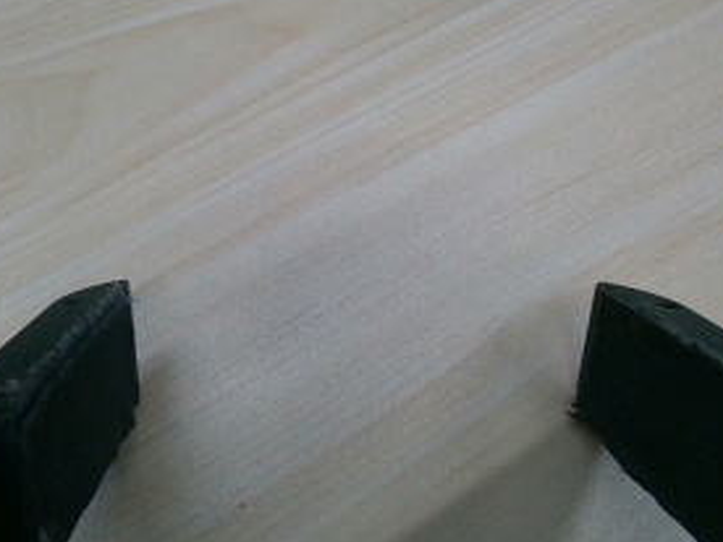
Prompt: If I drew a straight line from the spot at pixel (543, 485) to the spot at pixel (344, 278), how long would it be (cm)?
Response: 5.9

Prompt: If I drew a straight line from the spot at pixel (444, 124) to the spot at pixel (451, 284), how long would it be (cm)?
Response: 4.6

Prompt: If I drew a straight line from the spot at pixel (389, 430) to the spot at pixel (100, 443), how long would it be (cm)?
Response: 5.8

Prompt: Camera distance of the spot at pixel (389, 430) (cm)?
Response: 11.7

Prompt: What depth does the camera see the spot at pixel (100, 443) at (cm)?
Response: 8.0

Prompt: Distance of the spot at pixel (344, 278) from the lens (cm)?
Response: 13.0

